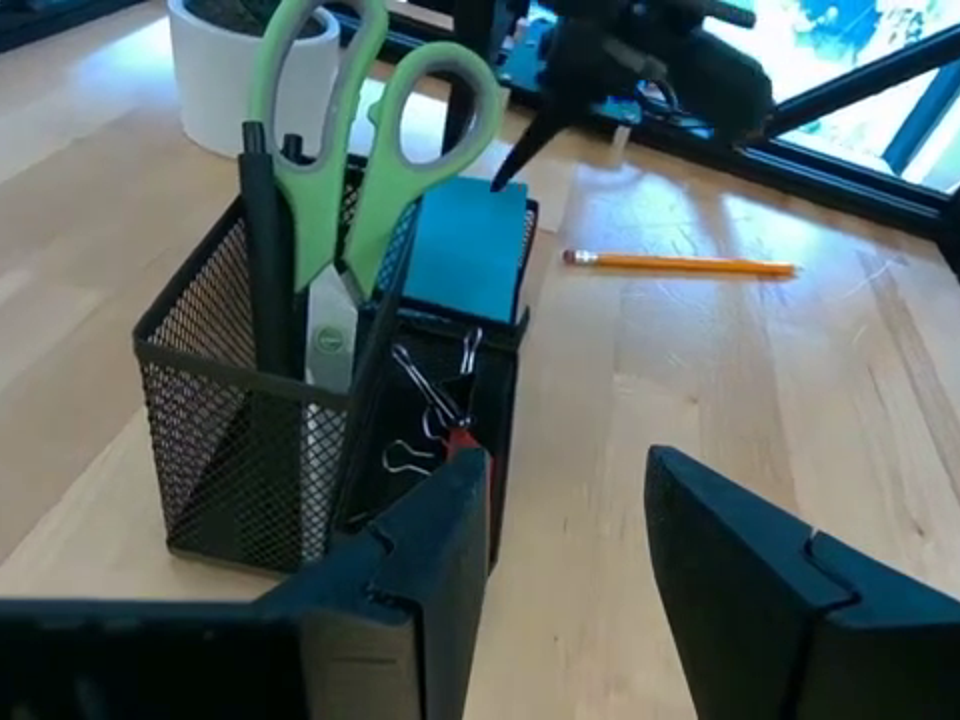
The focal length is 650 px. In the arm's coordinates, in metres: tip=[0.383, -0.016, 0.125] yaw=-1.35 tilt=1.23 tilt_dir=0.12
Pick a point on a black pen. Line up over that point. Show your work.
Black pen: at (265, 241)
Where the gripper would land: below the image
Offset right in the image ≈ -0.070 m
Offset up in the image ≈ 0.082 m
Image right, in the arm's axes = (cos(yaw), sin(yaw)) = (cos(-1.35), sin(-1.35)) = (0.219, -0.976)
Image up, in the arm's axes = (-sin(yaw), cos(yaw)) = (0.976, 0.219)
Move = offset right × image right + offset up × image up = -0.070 × (0.219, -0.976) + 0.082 × (0.976, 0.219) = (0.065, 0.086) m
Target = tip + move = (0.383, -0.016) + (0.065, 0.086) = (0.448, 0.070) m
Length of the move = √(0.065² + 0.086²) = 0.108 m
Already lined up (within 0.02 m)? 0.108 ≥ 0.02, so no
